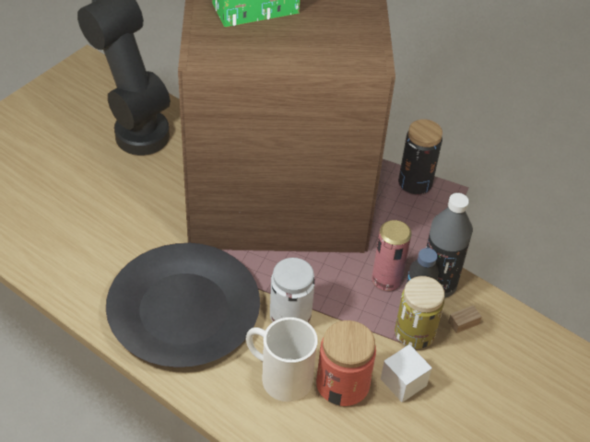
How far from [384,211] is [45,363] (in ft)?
3.634

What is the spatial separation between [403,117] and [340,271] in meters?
1.513

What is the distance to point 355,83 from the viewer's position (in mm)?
1461

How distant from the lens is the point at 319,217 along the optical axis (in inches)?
66.48

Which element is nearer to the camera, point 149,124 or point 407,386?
point 407,386

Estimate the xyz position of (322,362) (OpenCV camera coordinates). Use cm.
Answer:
(4.2, 21.7, 150.3)

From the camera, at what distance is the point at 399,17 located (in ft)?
11.495

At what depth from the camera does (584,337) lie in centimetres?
262.4

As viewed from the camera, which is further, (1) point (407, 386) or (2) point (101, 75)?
(2) point (101, 75)

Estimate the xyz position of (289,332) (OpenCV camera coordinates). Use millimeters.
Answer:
(-9, 177, 1551)

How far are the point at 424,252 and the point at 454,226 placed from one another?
67 mm

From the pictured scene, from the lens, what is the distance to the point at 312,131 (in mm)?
1534

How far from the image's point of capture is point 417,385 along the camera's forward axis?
61.37 inches

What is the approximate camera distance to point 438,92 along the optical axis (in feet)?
10.657

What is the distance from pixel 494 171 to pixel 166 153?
4.611 feet

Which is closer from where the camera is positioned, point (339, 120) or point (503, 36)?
point (339, 120)

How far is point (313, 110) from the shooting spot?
1500 mm
